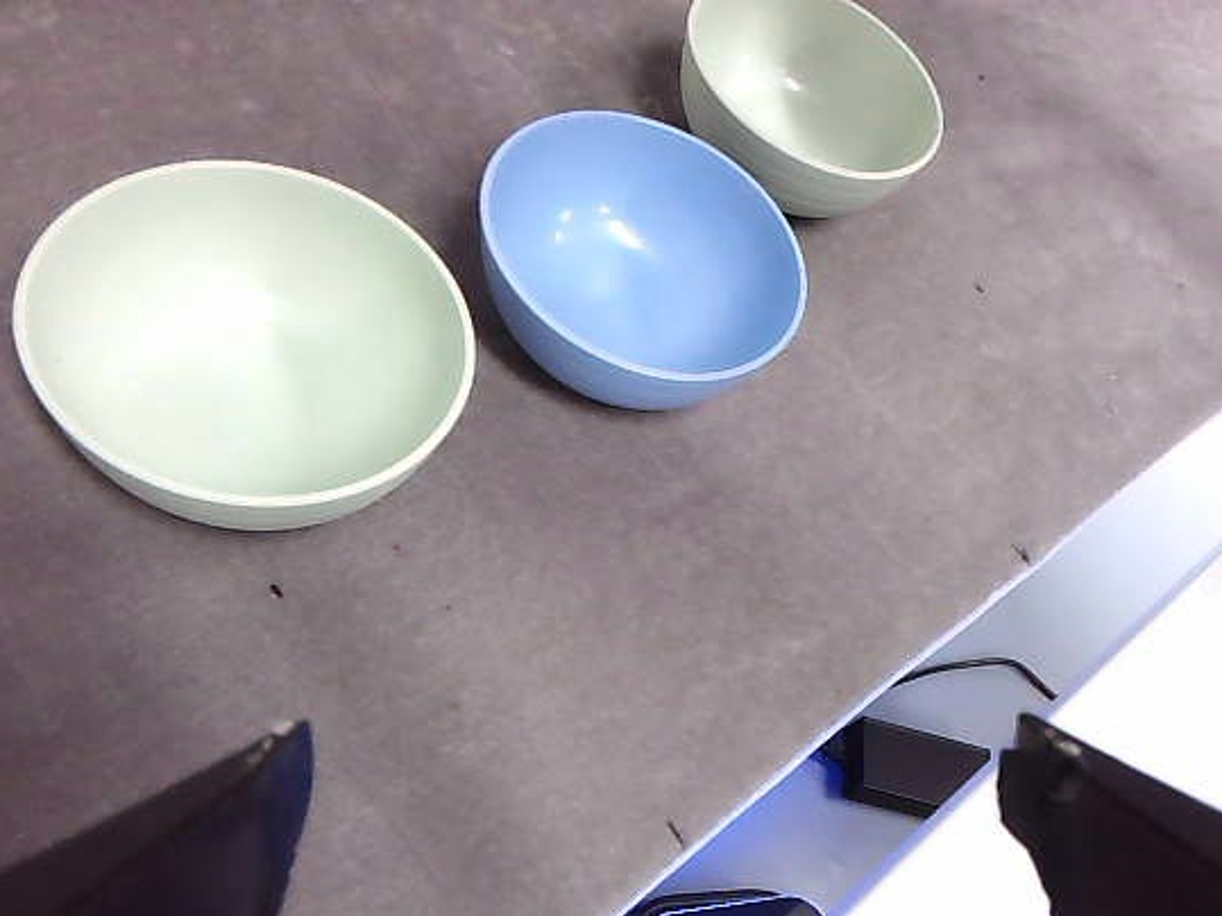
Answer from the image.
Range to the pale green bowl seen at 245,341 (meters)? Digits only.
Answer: 0.382
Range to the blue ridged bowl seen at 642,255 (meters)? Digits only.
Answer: 0.472
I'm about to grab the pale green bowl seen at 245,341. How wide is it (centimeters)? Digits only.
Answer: 13.5
